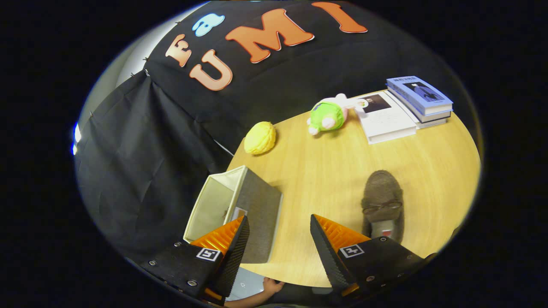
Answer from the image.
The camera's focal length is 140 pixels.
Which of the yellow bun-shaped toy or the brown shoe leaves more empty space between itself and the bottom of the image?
The yellow bun-shaped toy.
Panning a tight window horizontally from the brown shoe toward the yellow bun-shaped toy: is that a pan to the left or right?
Left.
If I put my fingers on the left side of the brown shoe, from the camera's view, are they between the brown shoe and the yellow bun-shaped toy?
Yes.
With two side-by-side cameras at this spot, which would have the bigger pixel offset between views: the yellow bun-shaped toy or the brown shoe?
The brown shoe.
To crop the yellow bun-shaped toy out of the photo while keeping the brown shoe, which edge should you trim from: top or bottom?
Top.
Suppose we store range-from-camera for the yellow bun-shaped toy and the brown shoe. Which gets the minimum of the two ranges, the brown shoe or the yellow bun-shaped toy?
The brown shoe.
